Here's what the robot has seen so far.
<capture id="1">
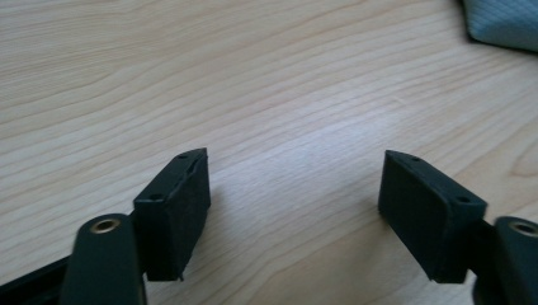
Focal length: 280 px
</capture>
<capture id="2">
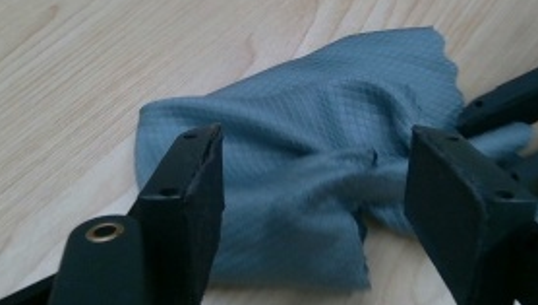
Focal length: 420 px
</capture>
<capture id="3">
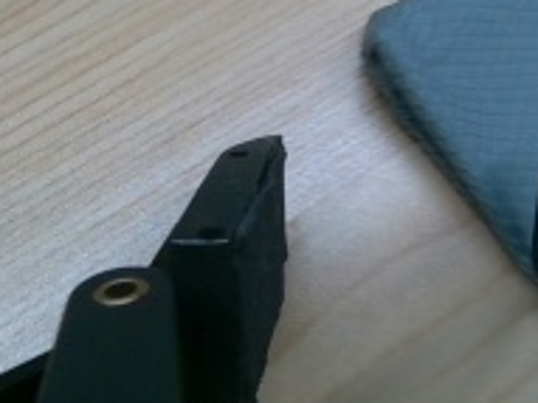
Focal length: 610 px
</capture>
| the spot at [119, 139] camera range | 12.5 centimetres |
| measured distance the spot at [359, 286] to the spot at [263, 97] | 4.4 centimetres |
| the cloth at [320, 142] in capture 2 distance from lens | 16.1 centimetres |
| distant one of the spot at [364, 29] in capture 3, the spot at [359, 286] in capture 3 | the spot at [364, 29] in capture 3 |
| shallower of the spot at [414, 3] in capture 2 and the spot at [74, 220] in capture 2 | the spot at [74, 220] in capture 2 |
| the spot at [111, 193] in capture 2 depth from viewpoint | 17.0 centimetres |
